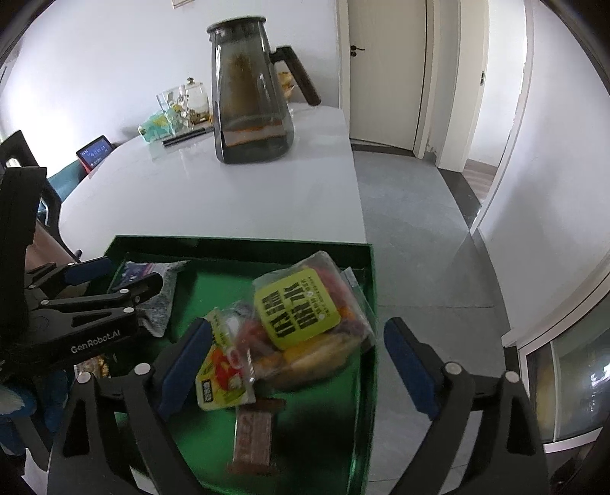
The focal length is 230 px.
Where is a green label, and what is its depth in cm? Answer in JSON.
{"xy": [295, 308], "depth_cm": 12.7}
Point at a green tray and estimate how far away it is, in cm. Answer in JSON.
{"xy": [323, 433], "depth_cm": 12.9}
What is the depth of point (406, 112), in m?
1.682
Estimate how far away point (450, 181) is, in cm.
163.1
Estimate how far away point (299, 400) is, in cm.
14.7
